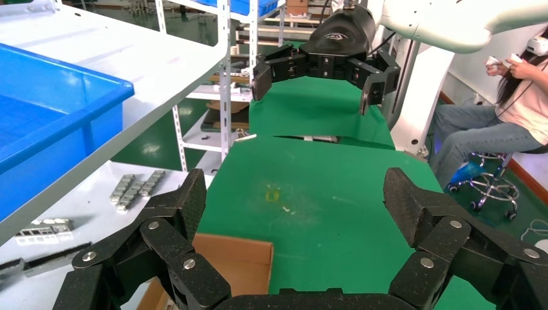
**Question:** is pixel 71,218 more distant from the lens than pixel 481,119
A. Yes B. No
**Answer:** B

**Question:** is pixel 98,223 more distant from the lens than the seated person at 505,110
A. Yes B. No
**Answer:** B

**Question:** is pixel 307,92 more distant from the lens than pixel 499,107
A. Yes B. No
**Answer:** B

**Question:** is pixel 416,126 more distant from the lens than pixel 455,290
A. Yes B. No
**Answer:** A

**Question:** What's the length of the vector from pixel 499,107 to the seated person at 505,110?
A. 0.2ft B. 0.4ft
**Answer:** A

**Question:** Could you tell me how far apart pixel 307,92 and pixel 455,290 really are?
A. 12.5ft B. 1.9ft C. 3.5ft D. 6.6ft
**Answer:** C

